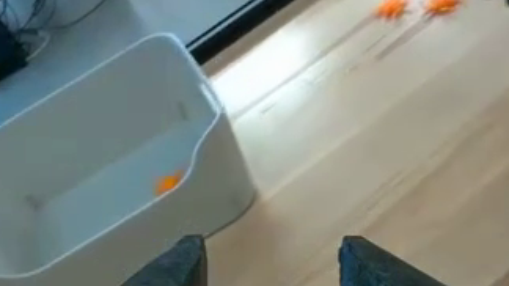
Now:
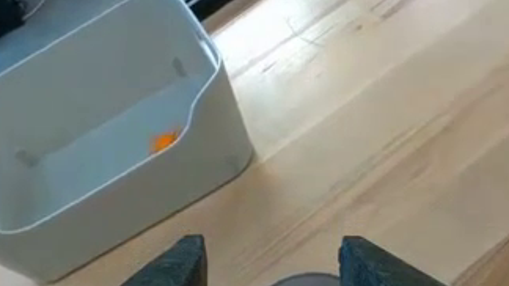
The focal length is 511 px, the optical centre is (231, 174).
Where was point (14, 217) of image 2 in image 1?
[22, 261]
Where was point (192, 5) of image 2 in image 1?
[192, 50]
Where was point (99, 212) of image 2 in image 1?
[105, 255]
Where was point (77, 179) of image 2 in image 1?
[83, 221]
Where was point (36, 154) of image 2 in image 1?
[43, 197]
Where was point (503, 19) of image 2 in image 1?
[493, 58]
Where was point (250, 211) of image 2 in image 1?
[254, 250]
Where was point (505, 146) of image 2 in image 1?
[500, 182]
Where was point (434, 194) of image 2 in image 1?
[433, 230]
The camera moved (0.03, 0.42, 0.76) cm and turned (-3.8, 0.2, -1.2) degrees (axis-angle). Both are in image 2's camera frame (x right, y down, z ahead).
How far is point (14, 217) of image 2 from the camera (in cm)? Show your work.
In image 1: (22, 261)
Lens distortion: small
Without the rotation = (22, 261) rotated by (3.8, -0.2, 1.2) degrees = (20, 222)
Disparity in x = 20 - 14 = 6 px, too small to triangulate
Depth ≈ 37.1 cm
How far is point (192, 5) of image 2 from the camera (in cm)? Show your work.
In image 1: (192, 50)
Lens distortion: small
Without the rotation = (192, 50) rotated by (3.8, -0.2, 1.2) degrees = (192, 13)
Disparity in y = 13 - 5 = 8 px, too small to triangulate
Depth ≈ 45.7 cm
